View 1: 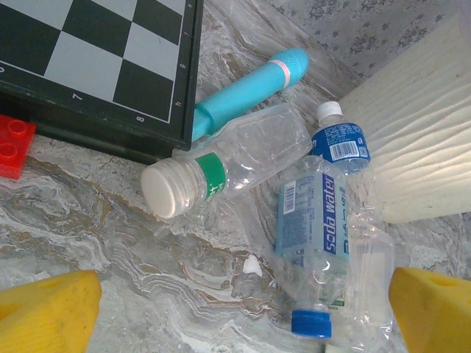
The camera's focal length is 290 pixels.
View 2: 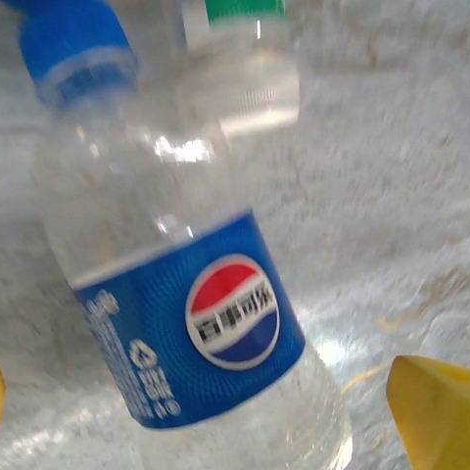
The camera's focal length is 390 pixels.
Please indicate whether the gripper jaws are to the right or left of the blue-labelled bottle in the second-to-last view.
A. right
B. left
B
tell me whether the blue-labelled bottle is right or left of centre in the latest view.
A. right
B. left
B
